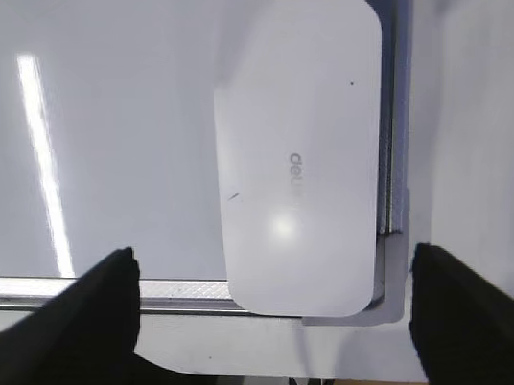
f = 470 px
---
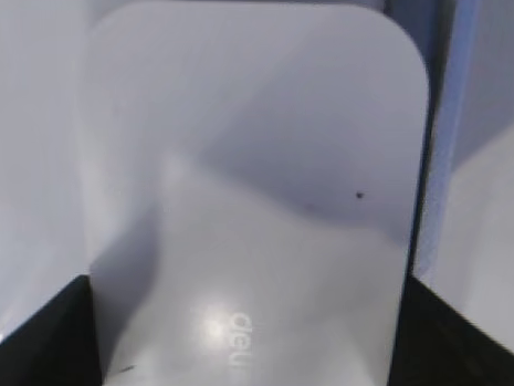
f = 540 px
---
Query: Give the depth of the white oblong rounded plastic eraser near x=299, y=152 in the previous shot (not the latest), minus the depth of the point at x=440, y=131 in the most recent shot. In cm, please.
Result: 4.9
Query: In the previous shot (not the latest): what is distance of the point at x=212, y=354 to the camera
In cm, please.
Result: 26.9
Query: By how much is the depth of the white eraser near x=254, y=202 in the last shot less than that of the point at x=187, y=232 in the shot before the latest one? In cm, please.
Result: 13.7
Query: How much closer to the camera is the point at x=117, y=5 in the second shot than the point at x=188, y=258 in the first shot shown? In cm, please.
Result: 12.3
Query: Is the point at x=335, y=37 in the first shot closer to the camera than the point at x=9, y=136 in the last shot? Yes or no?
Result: no
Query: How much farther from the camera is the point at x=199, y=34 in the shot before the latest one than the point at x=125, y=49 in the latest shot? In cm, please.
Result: 10.8
